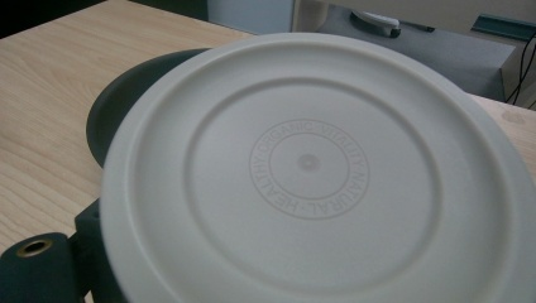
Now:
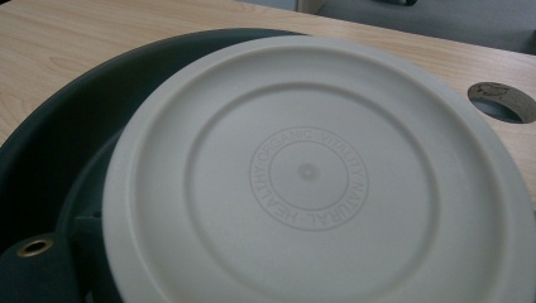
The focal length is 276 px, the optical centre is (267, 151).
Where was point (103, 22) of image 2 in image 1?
[134, 36]
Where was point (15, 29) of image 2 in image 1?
[73, 37]
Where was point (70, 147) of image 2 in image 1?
[124, 105]
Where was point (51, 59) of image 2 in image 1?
[99, 59]
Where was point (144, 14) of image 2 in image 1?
[163, 33]
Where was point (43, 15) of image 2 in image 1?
[92, 28]
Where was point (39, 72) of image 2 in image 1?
[92, 67]
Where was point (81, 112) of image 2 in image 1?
[131, 88]
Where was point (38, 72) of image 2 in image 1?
[91, 66]
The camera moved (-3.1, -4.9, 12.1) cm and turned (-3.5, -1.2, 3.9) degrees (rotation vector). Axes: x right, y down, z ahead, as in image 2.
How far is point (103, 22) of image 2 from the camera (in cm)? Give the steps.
Match in image 1: (134, 36)
Lens distortion: small
Corrected for the turn = (134, 36) rotated by (3.5, 1.2, -3.9) degrees = (129, 26)
Shift in x = 129 − 103 = 26 px
Pixels from centre = 129 − 267 = -138 px
Depth = (focal length × move right − pixels from centre × move ahead) ÷ shift = (276 × (-3.1) − (-138) × 12.1) ÷ 26 = (-855.6 − (-1669.8)) ÷ 26 = 814.2 ÷ 26 = 31.3 cm
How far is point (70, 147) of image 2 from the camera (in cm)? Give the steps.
Match in image 1: (124, 105)
Lens distortion: small
Corrected for the turn = (124, 105) rotated by (3.5, 1.2, -3.9) degrees = (126, 98)
Shift in x = 126 − 70 = 56 px
Pixels from centre = 126 − 267 = -141 px
Depth = (focal length × move right − pixels from centre × move ahead) ÷ shift = (276 × (-3.1) − (-141) × 12.1) ÷ 56 = (-855.6 − (-1706.1)) ÷ 56 = 850.5 ÷ 56 = 15.2 cm
